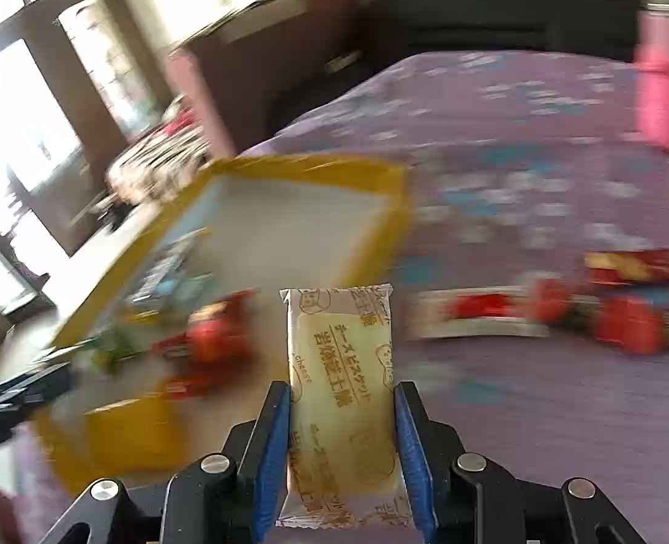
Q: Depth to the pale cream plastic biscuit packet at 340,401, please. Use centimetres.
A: About 10.1 cm from the camera.
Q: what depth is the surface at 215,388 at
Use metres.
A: 0.227 m or so.
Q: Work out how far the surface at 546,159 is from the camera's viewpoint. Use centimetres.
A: Close to 29.1 cm.
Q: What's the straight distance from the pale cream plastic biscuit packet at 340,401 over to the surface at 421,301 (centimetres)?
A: My estimate is 14.5 cm.
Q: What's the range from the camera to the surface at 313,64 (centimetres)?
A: Around 144.2 cm.
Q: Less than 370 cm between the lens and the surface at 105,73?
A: yes
